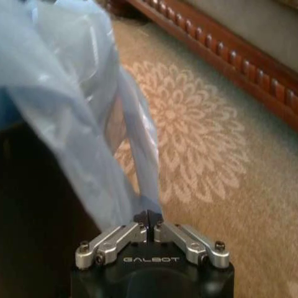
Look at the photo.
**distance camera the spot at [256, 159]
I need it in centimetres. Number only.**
54.9

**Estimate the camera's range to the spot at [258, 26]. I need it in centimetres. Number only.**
51.2

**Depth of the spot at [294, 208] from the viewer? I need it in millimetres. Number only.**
483

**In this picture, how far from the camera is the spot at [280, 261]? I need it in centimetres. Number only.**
40.3

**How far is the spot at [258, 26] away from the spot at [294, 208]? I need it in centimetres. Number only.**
33.4

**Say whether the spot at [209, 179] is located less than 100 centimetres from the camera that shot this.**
yes

